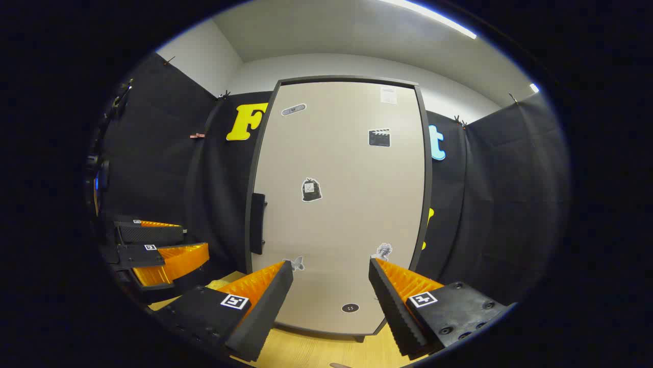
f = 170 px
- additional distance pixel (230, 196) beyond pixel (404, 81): 24.3 in.
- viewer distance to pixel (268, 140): 13.9 in.
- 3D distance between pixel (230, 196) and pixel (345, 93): 36.6 in.
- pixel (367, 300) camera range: 10.8 in.
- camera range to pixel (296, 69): 41.0 in.
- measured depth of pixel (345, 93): 13.0 in.
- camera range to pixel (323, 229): 12.2 in.
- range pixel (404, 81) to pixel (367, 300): 23.2 in.
